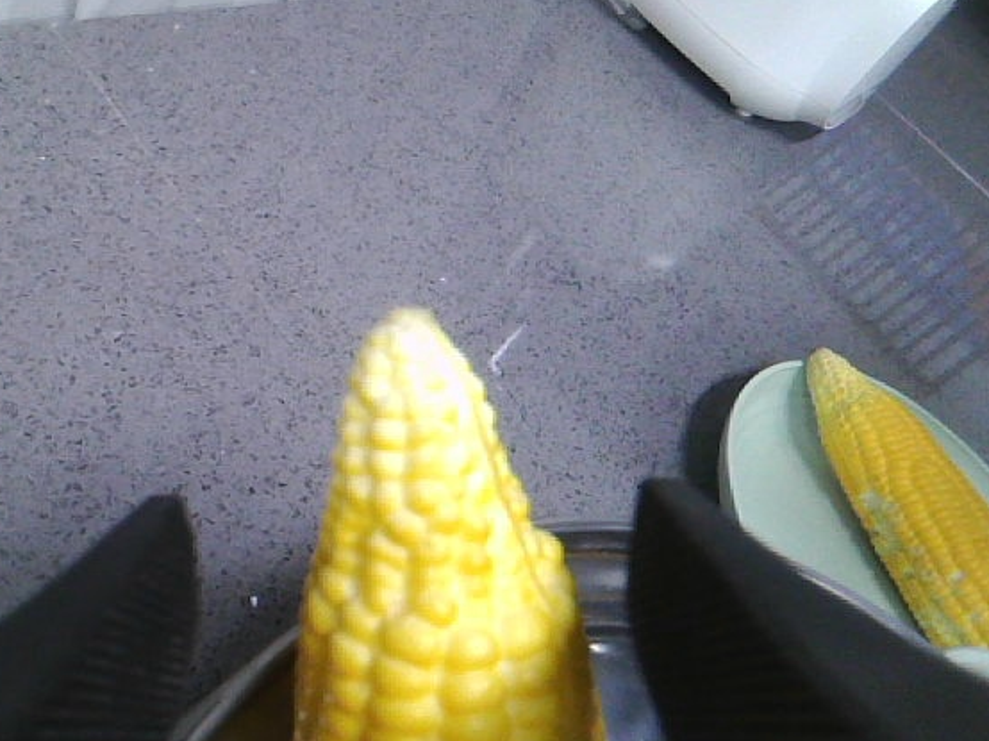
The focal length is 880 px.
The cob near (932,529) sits 0.34 metres from the gripper's fingertips.
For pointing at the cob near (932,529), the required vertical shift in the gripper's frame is down.
